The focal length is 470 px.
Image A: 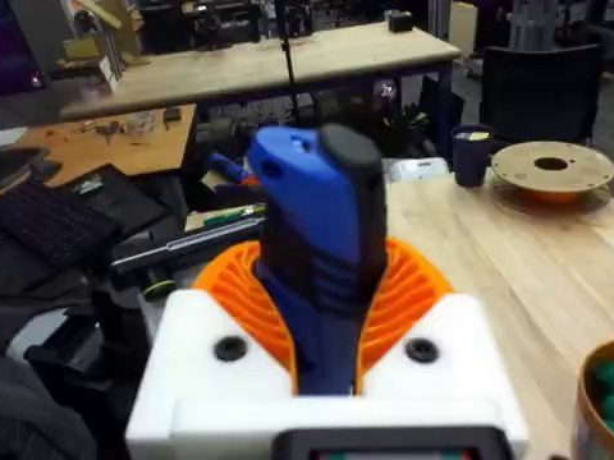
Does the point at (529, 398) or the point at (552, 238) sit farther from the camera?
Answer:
Looks like the point at (552, 238).
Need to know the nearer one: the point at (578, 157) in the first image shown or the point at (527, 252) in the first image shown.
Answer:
That would be the point at (527, 252) in the first image shown.
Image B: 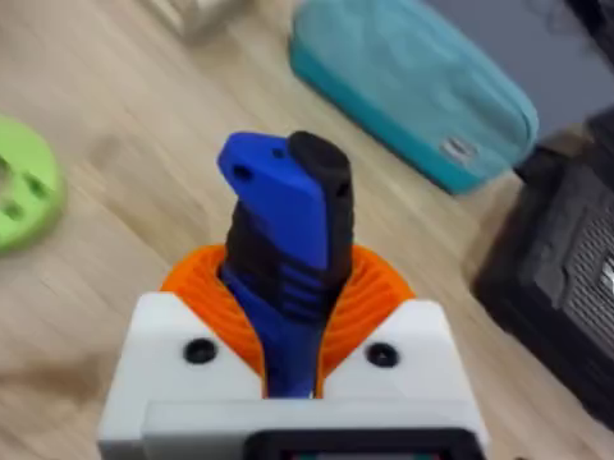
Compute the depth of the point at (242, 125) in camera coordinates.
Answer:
14.7 inches, roughly.
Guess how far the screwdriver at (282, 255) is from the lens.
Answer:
6.5 inches or so.
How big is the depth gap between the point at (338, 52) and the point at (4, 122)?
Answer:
by 4.1 inches
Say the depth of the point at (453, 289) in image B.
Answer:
Somewhere near 16.7 inches.
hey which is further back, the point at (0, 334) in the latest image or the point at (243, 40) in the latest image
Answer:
The point at (243, 40) in the latest image lies farther out.
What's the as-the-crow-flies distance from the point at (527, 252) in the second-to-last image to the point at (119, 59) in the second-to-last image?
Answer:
Just about 70.2 inches.
